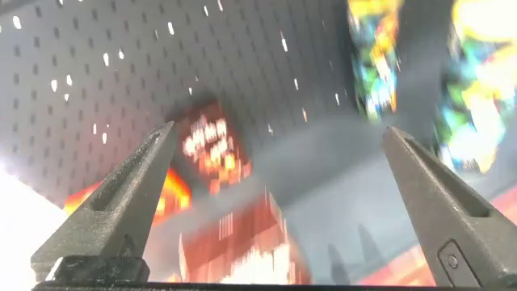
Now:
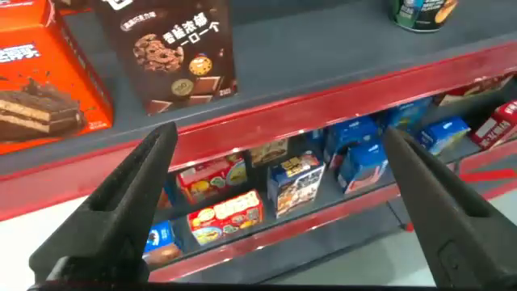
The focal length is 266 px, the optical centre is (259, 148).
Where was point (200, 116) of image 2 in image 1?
out of view
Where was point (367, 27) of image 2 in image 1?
hidden
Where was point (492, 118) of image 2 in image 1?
out of view
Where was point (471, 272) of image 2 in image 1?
on the gripper
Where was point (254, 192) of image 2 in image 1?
out of view
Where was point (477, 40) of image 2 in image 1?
out of view
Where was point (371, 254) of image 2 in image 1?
out of view
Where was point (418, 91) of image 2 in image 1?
hidden
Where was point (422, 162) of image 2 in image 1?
on the gripper
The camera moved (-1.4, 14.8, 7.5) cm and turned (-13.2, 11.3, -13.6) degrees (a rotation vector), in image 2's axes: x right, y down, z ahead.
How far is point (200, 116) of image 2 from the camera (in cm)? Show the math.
Same point in image 1: out of view, so can't triangulate
Depth ≈ 24.5 cm
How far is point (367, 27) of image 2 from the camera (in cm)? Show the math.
Same point in image 1: hidden, so can't triangulate
Depth ≈ 33.1 cm
